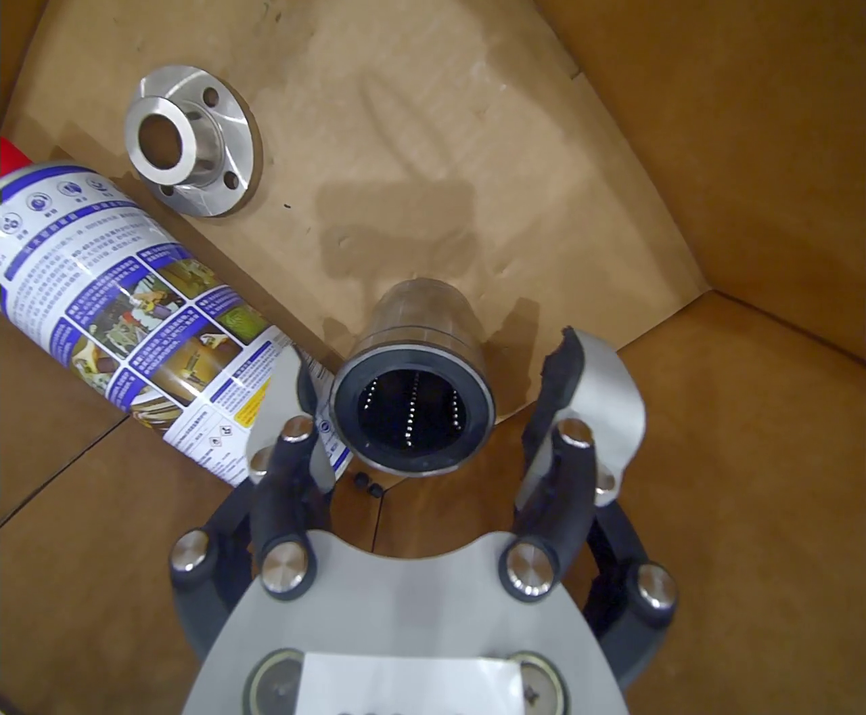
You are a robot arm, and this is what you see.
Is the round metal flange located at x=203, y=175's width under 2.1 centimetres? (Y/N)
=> N
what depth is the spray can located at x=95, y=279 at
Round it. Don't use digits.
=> Ten centimetres
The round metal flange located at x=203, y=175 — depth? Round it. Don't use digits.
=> Twelve centimetres
